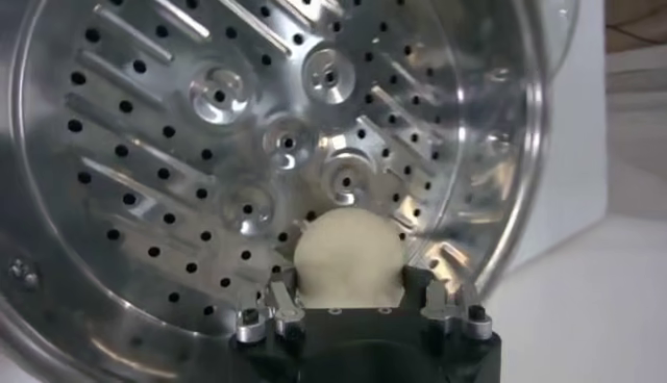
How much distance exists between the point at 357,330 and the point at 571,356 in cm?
39.4

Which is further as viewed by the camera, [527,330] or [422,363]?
[527,330]

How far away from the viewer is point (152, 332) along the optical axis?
206 mm

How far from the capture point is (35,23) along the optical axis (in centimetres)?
15.8

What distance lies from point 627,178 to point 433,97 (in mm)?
748

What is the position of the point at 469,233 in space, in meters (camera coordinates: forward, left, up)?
(0.251, -0.098, -0.026)

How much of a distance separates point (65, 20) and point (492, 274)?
0.953ft

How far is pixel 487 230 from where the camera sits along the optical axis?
0.789ft

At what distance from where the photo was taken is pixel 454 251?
258 mm

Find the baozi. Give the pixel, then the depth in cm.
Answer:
(349, 260), 22.9 cm

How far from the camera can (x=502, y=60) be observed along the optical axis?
22.0 centimetres

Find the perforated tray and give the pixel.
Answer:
(210, 156)

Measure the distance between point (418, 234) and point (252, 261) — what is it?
13.1 cm

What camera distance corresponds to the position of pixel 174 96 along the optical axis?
19.6 cm

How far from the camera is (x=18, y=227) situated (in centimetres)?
17.1

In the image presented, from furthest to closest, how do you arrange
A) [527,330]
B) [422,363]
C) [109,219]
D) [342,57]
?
[527,330]
[342,57]
[109,219]
[422,363]

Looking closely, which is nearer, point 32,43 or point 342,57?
point 32,43

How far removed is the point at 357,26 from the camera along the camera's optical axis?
0.755 feet

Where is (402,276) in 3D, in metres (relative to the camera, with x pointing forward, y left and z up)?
(0.231, -0.045, -0.053)
